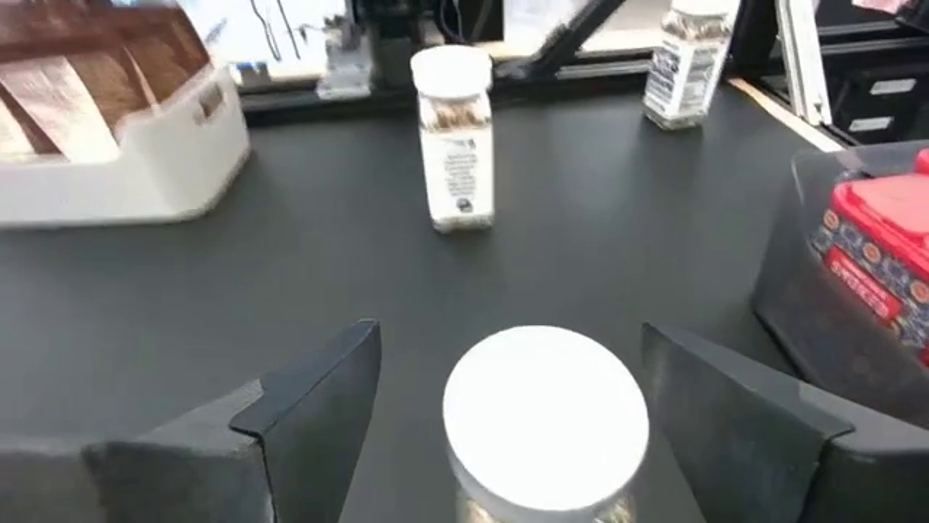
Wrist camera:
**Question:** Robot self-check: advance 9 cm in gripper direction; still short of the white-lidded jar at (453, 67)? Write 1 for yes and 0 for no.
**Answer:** 1

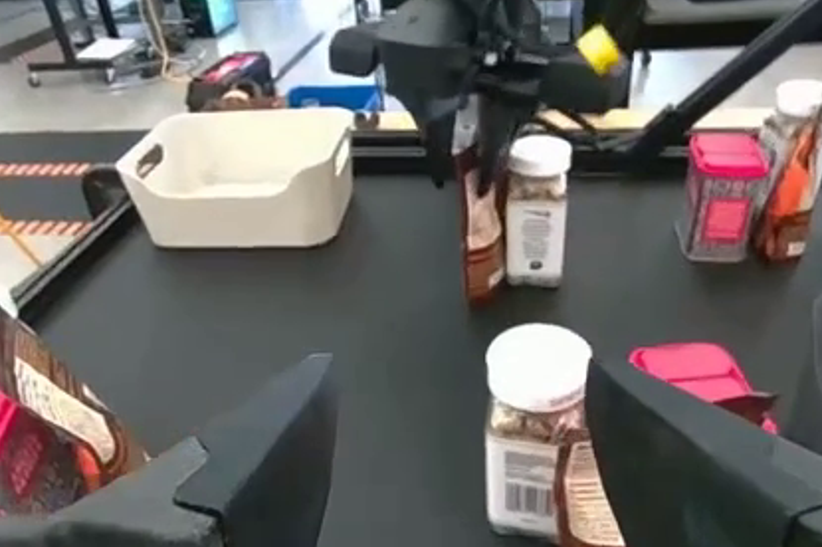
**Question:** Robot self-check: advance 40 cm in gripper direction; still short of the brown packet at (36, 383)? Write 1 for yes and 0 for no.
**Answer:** 0

